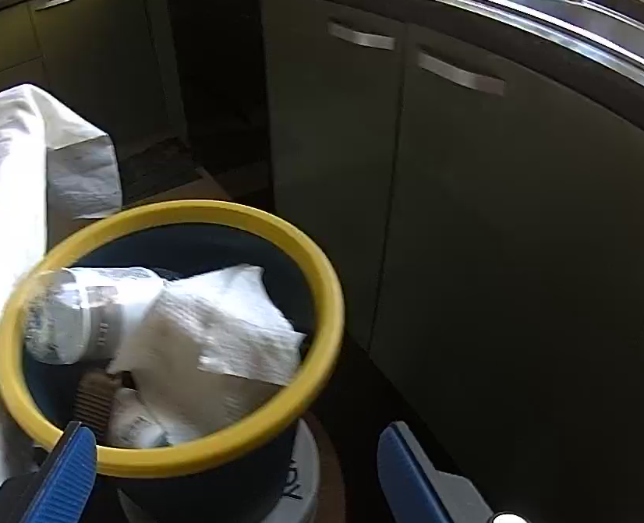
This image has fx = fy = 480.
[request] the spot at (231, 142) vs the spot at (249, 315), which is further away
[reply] The spot at (231, 142) sits farther back.
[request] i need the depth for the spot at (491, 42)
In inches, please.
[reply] It's about 17.7 inches away.
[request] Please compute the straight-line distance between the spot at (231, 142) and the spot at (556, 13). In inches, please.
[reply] Roughly 34.7 inches in a straight line.
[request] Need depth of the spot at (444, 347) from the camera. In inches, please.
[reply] Maybe 28.9 inches.
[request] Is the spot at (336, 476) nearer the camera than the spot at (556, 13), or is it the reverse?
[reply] Should be the spot at (336, 476).
